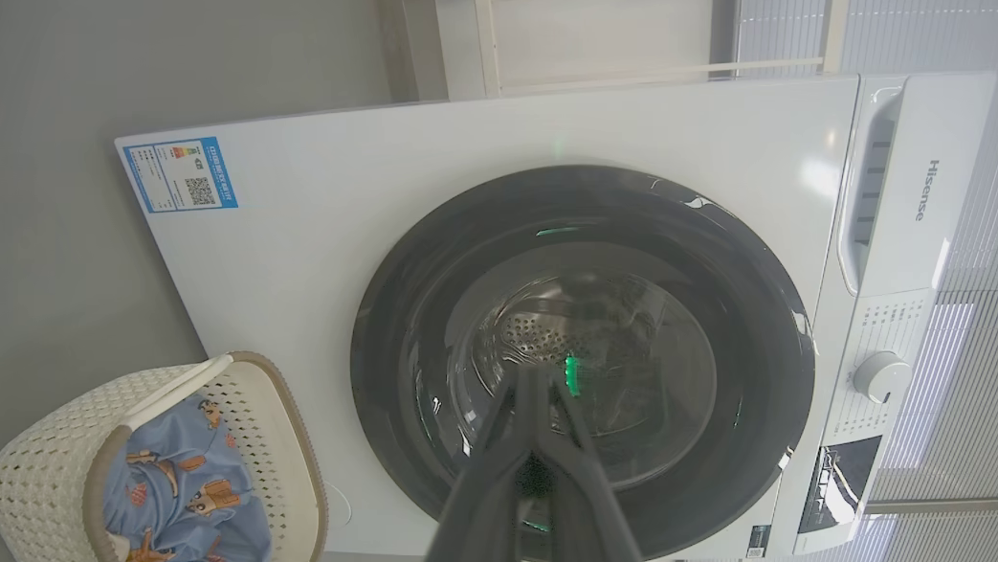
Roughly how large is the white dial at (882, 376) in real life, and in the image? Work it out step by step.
True size ≈ 5.0 cm
Edges: (869, 398), (896, 355)
Size in the image = √((896 − 869)² + (398 − 355)²) = 51 px
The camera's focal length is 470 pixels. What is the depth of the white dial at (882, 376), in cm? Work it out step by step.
Distance = focal length × true size / size in the image = 470 × 5.0 / 51 = 46.1 cm
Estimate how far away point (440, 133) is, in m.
0.402
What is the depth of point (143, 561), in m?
0.394
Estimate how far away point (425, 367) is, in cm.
48.4
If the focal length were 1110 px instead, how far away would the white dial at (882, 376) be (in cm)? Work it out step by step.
Distance = focal length × true size / size in the image = 1110 × 5.0 / 51 = 108.8 cm
